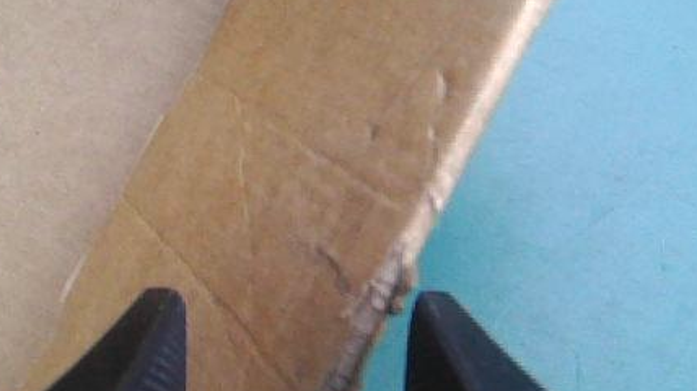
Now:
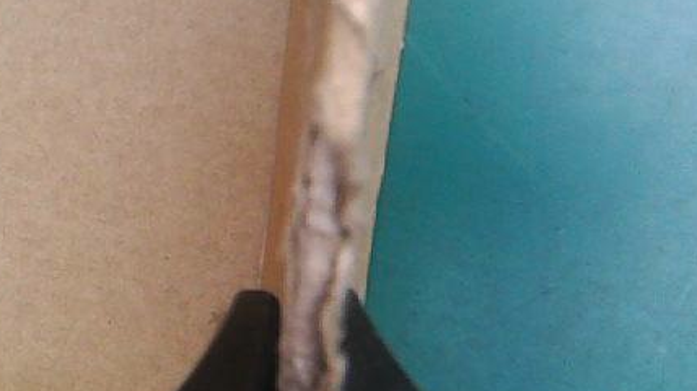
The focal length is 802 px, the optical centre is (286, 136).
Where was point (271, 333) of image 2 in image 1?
on the gripper
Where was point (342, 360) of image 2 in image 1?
on the gripper
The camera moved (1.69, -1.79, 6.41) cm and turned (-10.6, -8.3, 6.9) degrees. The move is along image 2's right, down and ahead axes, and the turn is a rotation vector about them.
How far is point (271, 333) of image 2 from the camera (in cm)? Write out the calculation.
In image 1: it moves with the camera, so can't triangulate
Depth by eye: about 10.2 cm
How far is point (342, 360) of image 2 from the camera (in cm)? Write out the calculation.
In image 1: it moves with the camera, so can't triangulate
Depth by eye: about 9.5 cm
